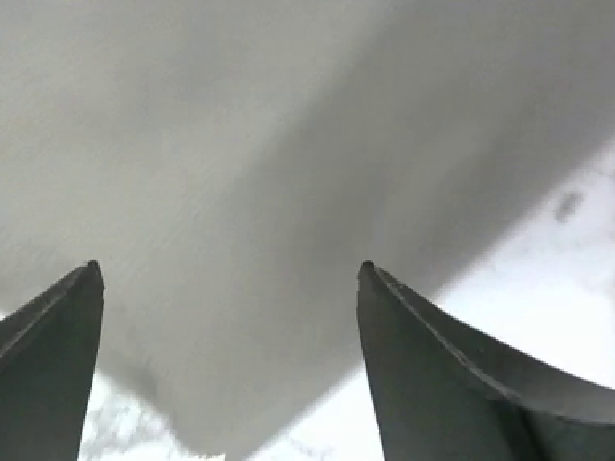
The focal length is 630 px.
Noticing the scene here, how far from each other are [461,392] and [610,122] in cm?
14.1

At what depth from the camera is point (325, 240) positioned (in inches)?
8.34

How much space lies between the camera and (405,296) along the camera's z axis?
0.125 m

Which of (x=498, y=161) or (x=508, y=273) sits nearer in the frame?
(x=498, y=161)

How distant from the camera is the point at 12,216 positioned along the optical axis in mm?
209

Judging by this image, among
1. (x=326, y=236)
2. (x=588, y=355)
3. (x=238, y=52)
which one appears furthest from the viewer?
(x=588, y=355)

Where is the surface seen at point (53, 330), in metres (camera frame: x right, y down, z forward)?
(-0.044, 0.018, 0.107)

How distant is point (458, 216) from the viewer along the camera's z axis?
20.9cm

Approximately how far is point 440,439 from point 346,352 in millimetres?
135

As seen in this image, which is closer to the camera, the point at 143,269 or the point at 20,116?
the point at 20,116

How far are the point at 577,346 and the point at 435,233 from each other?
7.6cm

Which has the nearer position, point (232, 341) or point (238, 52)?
point (238, 52)

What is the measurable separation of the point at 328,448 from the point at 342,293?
8.7 cm

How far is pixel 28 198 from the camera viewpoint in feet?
0.675

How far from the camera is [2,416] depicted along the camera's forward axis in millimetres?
84

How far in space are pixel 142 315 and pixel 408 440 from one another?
0.455ft

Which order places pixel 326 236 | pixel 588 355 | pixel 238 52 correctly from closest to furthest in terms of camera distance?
pixel 238 52
pixel 326 236
pixel 588 355

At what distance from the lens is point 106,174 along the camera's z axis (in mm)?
202

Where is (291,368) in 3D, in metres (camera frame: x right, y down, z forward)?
(-0.006, 0.050, 0.231)

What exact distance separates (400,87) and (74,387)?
124 mm

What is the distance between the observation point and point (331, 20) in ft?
0.588

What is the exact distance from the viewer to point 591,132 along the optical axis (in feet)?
0.645

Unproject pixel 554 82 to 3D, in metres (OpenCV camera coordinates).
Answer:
(0.071, -0.043, 0.188)
